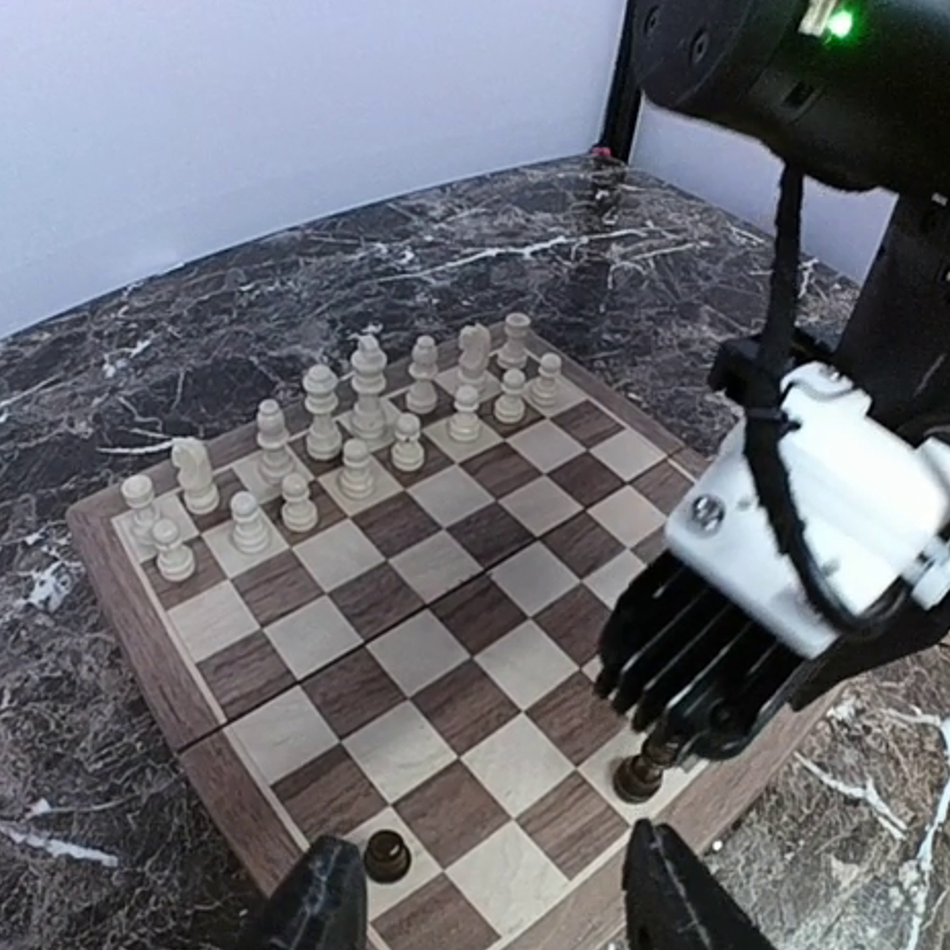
Relative to my fingertips, how far to the side is the square checkered wooden board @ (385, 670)? 39 millimeters to the left, more or less.
What forward advance puts the fingertips level with the square checkered wooden board? I'd say 148 millimeters.
